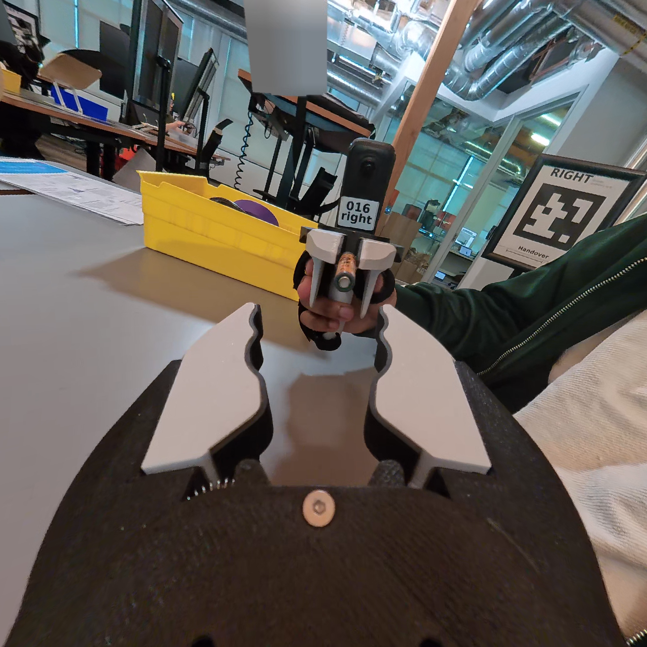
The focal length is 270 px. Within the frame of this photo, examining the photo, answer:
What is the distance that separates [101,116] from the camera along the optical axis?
90.26 inches

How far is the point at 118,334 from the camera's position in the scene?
0.237 metres

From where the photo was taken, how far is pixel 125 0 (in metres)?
4.961

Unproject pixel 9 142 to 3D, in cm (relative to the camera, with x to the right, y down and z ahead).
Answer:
(-217.2, -125.3, 188.1)

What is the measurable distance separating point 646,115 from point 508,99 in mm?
1643

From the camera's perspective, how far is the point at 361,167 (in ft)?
0.842

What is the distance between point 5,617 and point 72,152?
18.677ft

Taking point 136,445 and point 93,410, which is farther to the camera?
point 93,410

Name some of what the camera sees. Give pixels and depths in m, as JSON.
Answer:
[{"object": "small orange battery", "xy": [346, 270], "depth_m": 0.141}, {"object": "yellow bin", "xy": [210, 231], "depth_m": 0.388}]

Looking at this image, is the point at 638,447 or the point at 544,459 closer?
the point at 544,459

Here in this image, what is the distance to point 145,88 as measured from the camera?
965mm

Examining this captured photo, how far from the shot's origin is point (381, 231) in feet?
14.444

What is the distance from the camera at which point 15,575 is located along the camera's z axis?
0.351ft

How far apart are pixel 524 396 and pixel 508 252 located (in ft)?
2.261

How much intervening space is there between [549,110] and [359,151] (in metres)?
3.996

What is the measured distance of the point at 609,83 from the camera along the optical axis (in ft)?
7.183

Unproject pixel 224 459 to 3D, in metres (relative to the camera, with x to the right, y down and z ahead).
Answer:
(-0.023, 0.032, 0.064)

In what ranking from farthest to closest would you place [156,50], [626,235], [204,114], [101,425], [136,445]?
[204,114]
[156,50]
[626,235]
[101,425]
[136,445]
